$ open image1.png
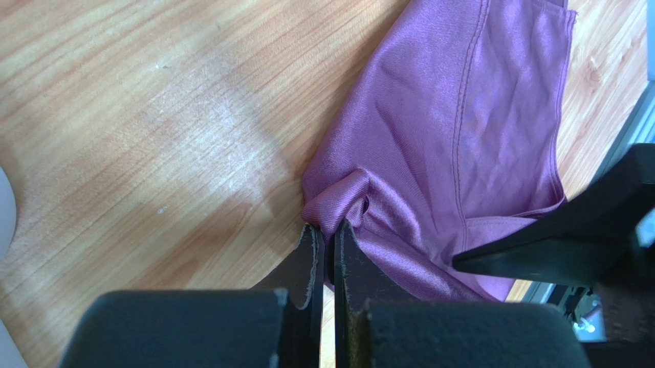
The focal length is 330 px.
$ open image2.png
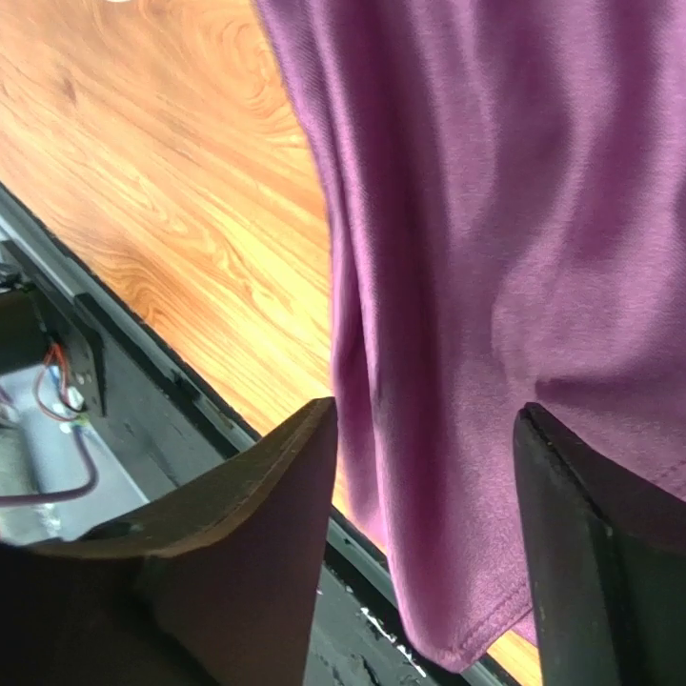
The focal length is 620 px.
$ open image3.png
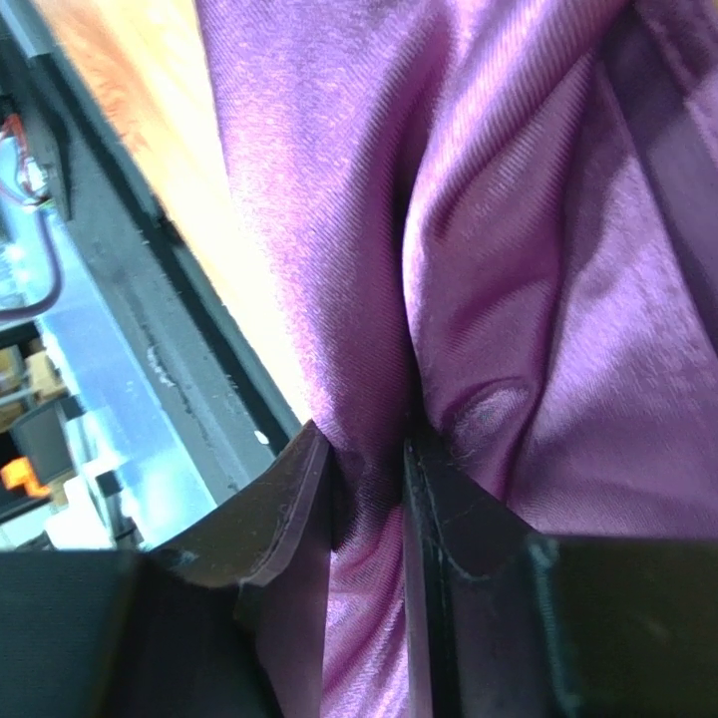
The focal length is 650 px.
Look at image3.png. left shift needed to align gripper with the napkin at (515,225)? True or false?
false
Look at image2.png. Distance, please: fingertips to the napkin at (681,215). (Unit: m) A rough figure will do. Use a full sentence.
The separation between the fingertips and the napkin at (681,215) measures 0.07 m.
